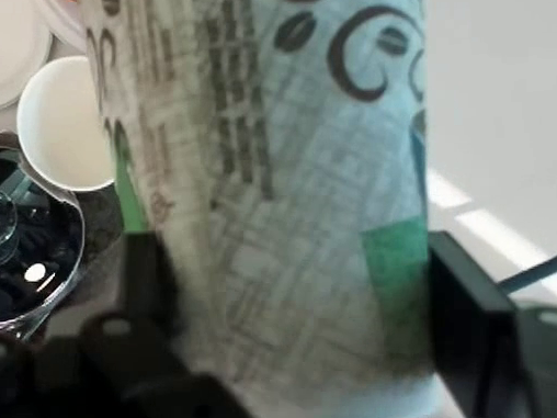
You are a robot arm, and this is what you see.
| distance from the swirl-printed paper coffee cup located at x=258, y=100 to the surface at x=521, y=369 | 6.0 cm |
| viewer distance to the swirl-printed paper coffee cup located at x=258, y=100 | 14.2 cm |
| the surface at x=549, y=184 ↔ the surface at x=178, y=399 distance | 50.3 cm |
| deeper object, the surface at x=133, y=314 vs the surface at x=178, y=399 | the surface at x=133, y=314 |
| Euclidean distance the surface at x=133, y=314 to the surface at x=341, y=282 | 4.0 cm |
| distance from camera to the surface at x=521, y=369 | 11.8 cm |
| the surface at x=549, y=184 camera distance | 56.4 cm |
| distance camera to the surface at x=302, y=147 | 14.4 cm |
